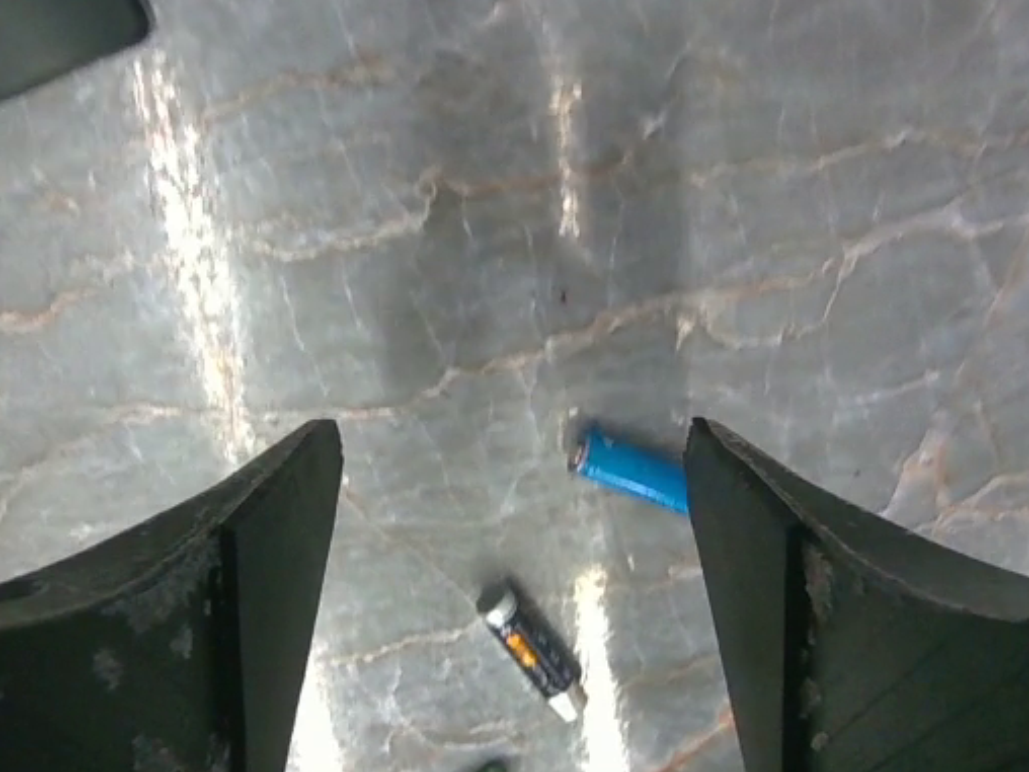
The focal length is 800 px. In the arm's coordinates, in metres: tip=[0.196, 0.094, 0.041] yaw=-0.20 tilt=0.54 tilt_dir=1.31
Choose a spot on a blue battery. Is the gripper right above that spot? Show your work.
Blue battery: pixel (635, 473)
Where the gripper would land: (504, 374)
Gap right in the picture ≈ 0.029 m
Gap up in the picture ≈ -0.022 m
Picture right, in the arm's axes = (cos(yaw), sin(yaw)) = (cos(-0.20), sin(-0.20)) = (0.980, -0.199)
Picture up, in the arm's axes = (-sin(yaw), cos(yaw)) = (0.199, 0.980)
Move = gap right · picture right + gap up · picture up = 0.029 · (0.980, -0.199) + (-0.022) · (0.199, 0.980) = (0.024, -0.027) m
Goal = tip + move = (0.196, 0.094) + (0.024, -0.027) = (0.220, 0.067) m
Distance to move = √(0.024² + (-0.027)²) = 0.036 m
Lined up (within 0.02 m)? 0.036 ≥ 0.02, so no
